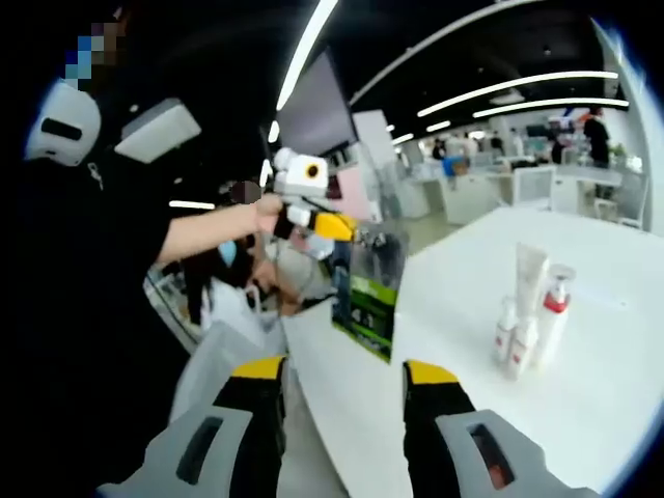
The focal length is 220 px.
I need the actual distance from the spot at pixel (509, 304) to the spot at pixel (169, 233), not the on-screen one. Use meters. 0.598
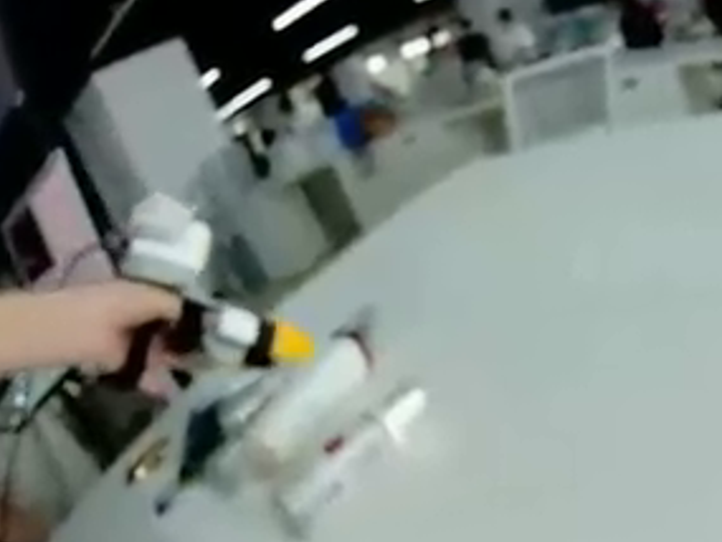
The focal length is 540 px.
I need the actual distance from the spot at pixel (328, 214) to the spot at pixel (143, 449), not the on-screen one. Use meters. 3.597
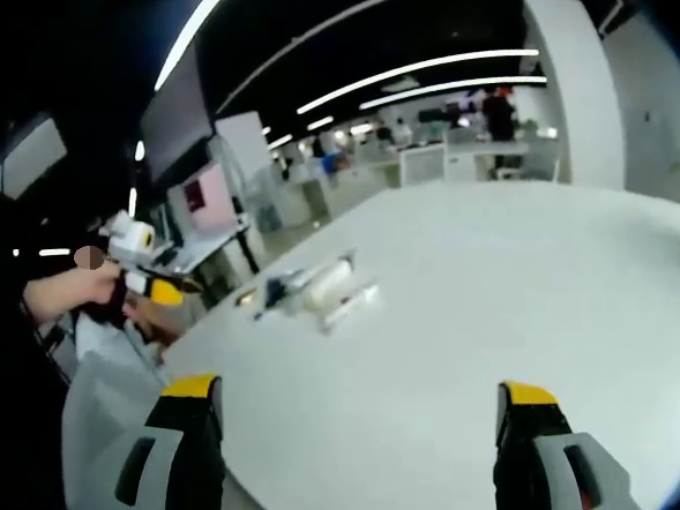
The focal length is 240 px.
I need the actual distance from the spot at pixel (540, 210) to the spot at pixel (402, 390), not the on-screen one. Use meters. 0.636
